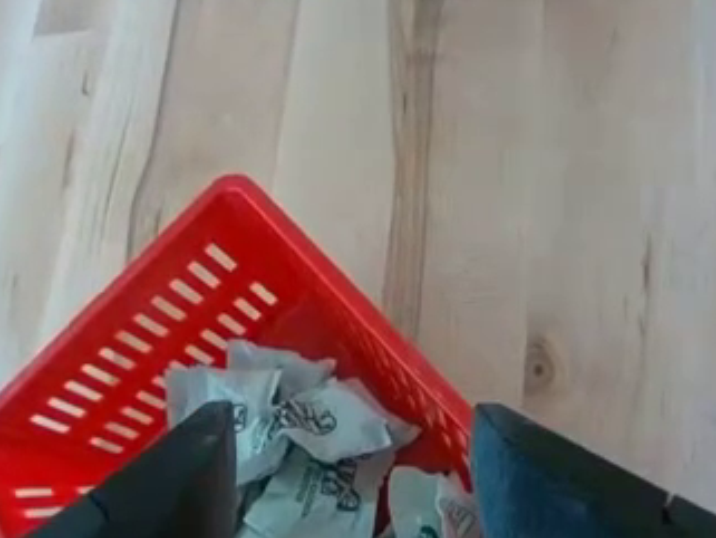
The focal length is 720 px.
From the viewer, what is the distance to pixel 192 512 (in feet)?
0.24

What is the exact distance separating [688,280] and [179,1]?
8.57 inches

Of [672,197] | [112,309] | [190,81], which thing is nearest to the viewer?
[112,309]

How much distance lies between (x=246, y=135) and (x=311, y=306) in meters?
0.08

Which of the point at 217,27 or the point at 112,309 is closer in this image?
the point at 112,309

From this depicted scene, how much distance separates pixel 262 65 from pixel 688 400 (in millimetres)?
182

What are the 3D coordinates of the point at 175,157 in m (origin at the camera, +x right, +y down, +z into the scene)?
(-0.070, -0.042, 0.270)

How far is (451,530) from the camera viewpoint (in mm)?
178

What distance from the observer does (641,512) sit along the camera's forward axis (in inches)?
2.84

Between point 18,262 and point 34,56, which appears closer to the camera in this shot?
point 18,262

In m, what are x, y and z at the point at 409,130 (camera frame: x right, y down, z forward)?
(0.016, -0.046, 0.245)

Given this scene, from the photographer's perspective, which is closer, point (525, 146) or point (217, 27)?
point (525, 146)

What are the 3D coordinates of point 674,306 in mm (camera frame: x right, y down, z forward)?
(85, 11, 204)

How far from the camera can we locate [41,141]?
29.3 centimetres

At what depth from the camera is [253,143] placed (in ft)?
0.86

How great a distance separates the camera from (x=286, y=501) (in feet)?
0.58

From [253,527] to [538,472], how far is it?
110mm

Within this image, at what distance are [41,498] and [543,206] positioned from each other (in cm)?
17.0

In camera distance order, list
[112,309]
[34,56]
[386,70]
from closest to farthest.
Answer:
1. [112,309]
2. [386,70]
3. [34,56]

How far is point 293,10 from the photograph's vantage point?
0.909 feet

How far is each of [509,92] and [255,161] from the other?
3.50 inches

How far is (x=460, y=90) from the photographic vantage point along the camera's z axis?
245 millimetres

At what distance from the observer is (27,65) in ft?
1.02
